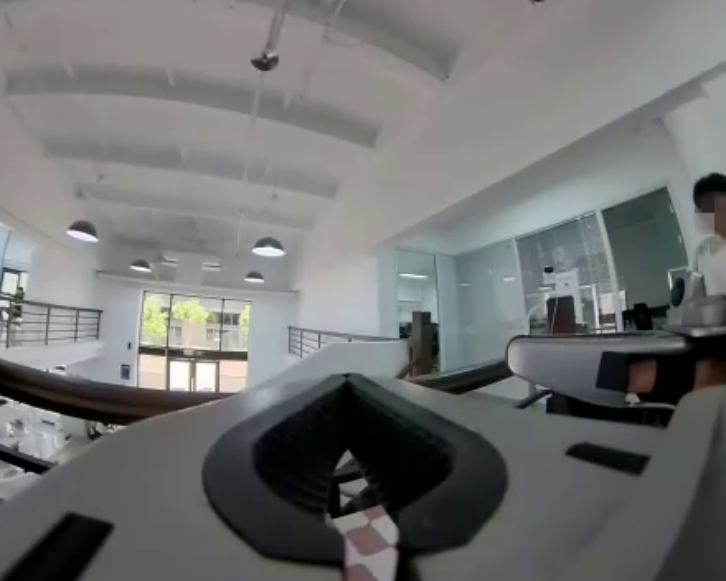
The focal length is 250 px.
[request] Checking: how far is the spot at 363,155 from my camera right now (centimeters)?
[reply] 367.8
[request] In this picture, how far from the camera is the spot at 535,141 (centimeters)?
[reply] 137.4
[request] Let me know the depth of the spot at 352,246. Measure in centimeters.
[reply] 400.4
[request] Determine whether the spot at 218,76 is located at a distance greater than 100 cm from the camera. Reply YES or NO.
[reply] YES
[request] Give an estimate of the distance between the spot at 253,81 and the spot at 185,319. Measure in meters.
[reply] 7.063
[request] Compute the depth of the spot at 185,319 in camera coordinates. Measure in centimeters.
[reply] 670.5
